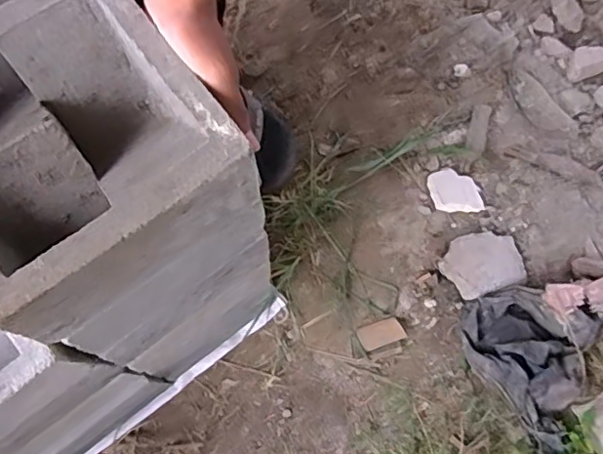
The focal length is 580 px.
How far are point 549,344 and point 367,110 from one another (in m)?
0.510

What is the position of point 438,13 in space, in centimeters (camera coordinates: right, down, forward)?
(27.5, -42.8, 118.5)

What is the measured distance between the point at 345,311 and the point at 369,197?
0.204 m

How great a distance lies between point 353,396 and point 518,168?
50.9cm

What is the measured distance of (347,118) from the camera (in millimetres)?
1071

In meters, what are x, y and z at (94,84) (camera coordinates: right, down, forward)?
(-0.158, -0.109, 0.443)

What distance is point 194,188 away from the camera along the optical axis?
1.240 ft

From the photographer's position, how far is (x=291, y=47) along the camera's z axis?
43.03 inches

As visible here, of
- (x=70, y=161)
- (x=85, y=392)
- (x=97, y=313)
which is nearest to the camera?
(x=70, y=161)

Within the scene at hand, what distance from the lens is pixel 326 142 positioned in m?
1.031

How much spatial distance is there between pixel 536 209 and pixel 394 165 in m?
0.258

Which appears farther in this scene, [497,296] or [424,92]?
[424,92]

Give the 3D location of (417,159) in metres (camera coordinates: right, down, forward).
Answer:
(0.207, -0.120, 1.048)

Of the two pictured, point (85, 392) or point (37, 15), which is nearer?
point (37, 15)

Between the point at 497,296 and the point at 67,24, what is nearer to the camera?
the point at 67,24

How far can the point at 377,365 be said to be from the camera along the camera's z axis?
0.917 metres

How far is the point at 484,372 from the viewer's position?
0.884m

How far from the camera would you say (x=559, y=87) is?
1.144 m

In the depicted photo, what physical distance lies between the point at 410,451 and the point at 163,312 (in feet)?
1.657

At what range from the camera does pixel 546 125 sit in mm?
1102

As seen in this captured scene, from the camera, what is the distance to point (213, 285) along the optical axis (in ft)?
1.979

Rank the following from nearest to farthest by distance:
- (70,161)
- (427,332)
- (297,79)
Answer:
(70,161)
(427,332)
(297,79)

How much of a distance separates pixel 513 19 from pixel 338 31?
0.361 meters
